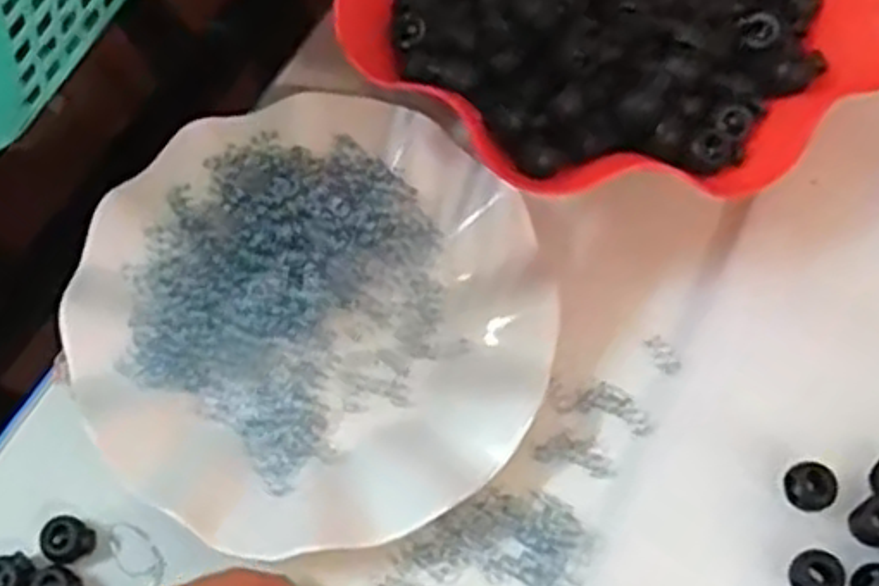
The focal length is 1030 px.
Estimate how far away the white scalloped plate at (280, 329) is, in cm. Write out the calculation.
Endpoints: (59, 329), (559, 329)
Real size ~ 19.5 cm
Apparent size = 559 - 59 = 500 px
Distance = focal length * real size / apparent size = 1030 * 19.5 / 500 = 40.2 cm
